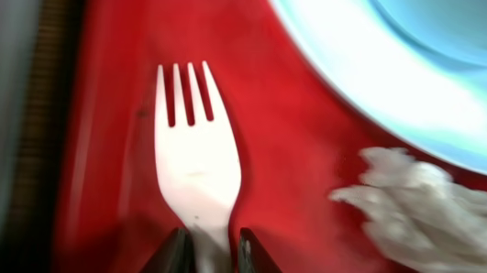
[request] Is the crumpled tissue near <421, 215> at a distance of less than 1 inch from the tips of the gripper fingers?
(1) Yes
(2) No
[reply] 2
